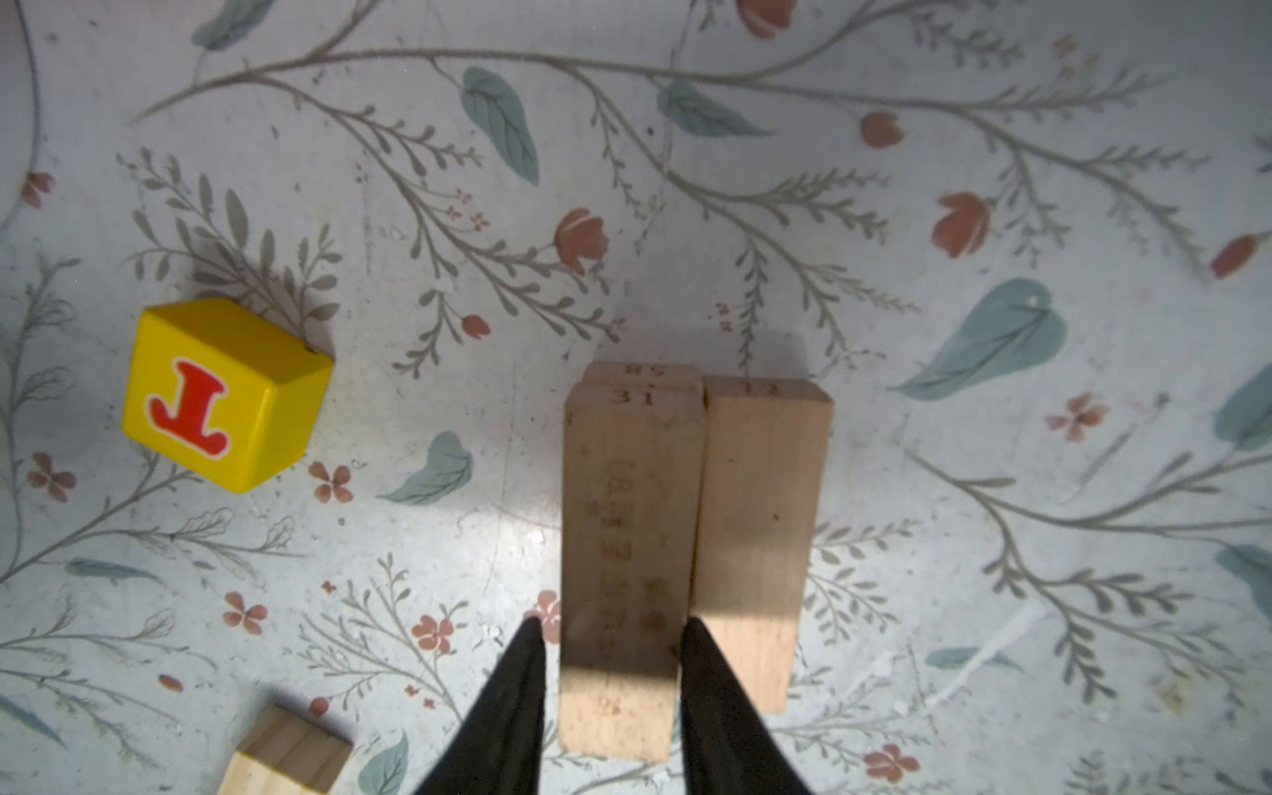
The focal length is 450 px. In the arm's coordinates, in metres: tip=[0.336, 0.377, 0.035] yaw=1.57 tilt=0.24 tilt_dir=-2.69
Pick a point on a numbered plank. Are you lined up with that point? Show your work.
Numbered plank: at (642, 503)
Spot straight below the gripper: (608, 642)
Error right in the picture ≈ 0.007 m
Error up in the picture ≈ 0.034 m
Picture right, in the arm's axes = (cos(yaw), sin(yaw)) = (cos(1.57), sin(1.57)) = (0.001, 1.000)
Picture up, in the arm's axes = (-sin(yaw), cos(yaw)) = (-1.000, 0.001)
Move = error right · picture right + error up · picture up = 0.007 · (0.001, 1.000) + 0.034 · (-1.000, 0.001) = (-0.034, 0.007) m
Goal = tip + move = (0.336, 0.377) + (-0.034, 0.007) = (0.302, 0.384) m
Distance to move = √((-0.034)² + 0.007²) = 0.035 m
Lined up (within 0.02 m)? 0.035 ≥ 0.02, so no
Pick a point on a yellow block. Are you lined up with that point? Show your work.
Yellow block: at (227, 385)
Spot straight below the gripper: (608, 642)
Error right in the picture ≈ -0.078 m
Error up in the picture ≈ 0.050 m
Picture right, in the arm's axes = (cos(yaw), sin(yaw)) = (cos(1.57), sin(1.57)) = (0.001, 1.000)
Picture up, in the arm's axes = (-sin(yaw), cos(yaw)) = (-1.000, 0.001)
Move = error right · picture right + error up · picture up = -0.078 · (0.001, 1.000) + 0.050 · (-1.000, 0.001) = (-0.050, -0.078) m
Goal = tip + move = (0.336, 0.377) + (-0.050, -0.078) = (0.286, 0.299) m
Distance to move = √((-0.050)² + (-0.078)²) = 0.093 m
Lined up (within 0.02 m)? 0.093 ≥ 0.02, so no
